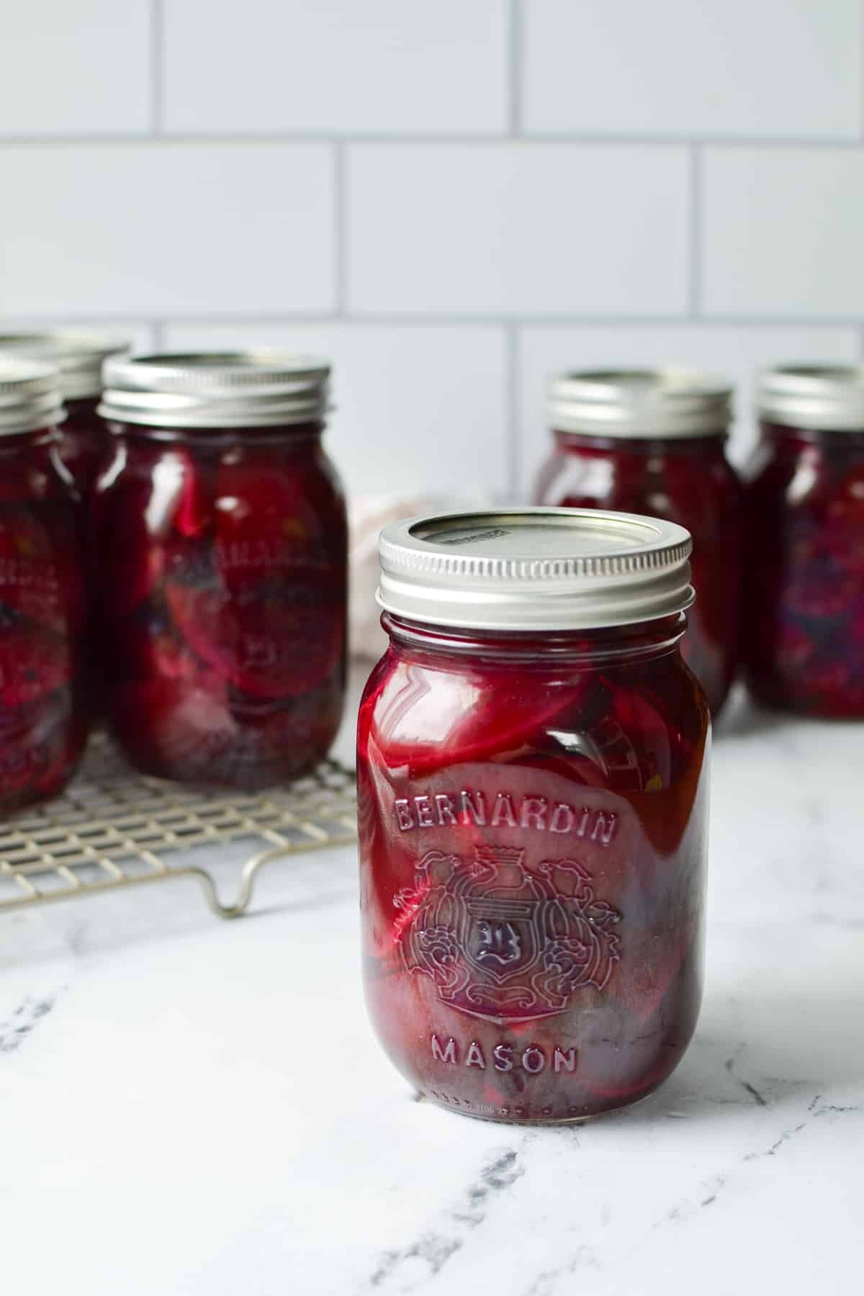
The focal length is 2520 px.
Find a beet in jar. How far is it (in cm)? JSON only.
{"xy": [534, 814], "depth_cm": 56.8}
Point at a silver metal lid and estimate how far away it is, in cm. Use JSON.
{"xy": [534, 568], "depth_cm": 56.0}
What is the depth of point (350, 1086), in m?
0.623
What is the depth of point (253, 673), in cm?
77.6
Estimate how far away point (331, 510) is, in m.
0.796
